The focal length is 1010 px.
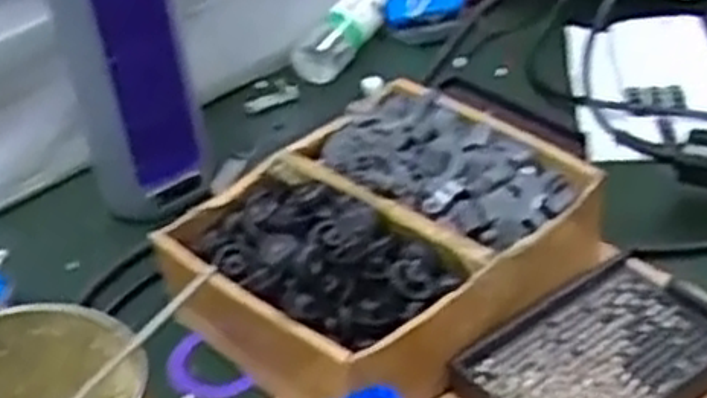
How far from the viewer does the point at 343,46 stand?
33.29 inches

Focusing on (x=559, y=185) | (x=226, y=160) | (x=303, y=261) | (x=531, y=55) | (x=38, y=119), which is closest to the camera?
(x=303, y=261)

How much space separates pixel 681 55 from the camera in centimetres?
89.9

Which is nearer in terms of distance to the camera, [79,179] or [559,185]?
[559,185]

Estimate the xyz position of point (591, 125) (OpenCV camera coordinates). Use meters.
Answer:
(0.167, -0.052, 0.720)

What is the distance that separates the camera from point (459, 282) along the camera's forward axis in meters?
0.53

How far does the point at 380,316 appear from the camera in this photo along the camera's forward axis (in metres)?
0.52

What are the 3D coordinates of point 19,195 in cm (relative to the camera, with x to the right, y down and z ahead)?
(-24.7, -0.2, 74.0)

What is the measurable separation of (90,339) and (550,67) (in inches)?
19.37

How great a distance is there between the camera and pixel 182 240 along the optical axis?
22.97 inches

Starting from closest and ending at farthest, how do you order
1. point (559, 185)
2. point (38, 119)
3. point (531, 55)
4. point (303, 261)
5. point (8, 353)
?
point (8, 353) < point (303, 261) < point (559, 185) < point (38, 119) < point (531, 55)

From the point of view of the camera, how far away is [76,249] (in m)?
0.74

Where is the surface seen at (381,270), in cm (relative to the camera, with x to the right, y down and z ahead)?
(1.5, 3.8, 54.2)

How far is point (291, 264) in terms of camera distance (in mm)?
538

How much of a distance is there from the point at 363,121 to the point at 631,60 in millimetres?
349

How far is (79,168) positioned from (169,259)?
176 millimetres

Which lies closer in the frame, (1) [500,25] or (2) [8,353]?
(2) [8,353]

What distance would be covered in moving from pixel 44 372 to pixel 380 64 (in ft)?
1.57

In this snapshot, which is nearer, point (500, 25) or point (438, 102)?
point (438, 102)

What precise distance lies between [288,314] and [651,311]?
207 millimetres

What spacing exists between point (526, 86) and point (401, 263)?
0.30m

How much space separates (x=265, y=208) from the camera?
60.3 centimetres

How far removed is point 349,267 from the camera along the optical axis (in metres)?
0.54
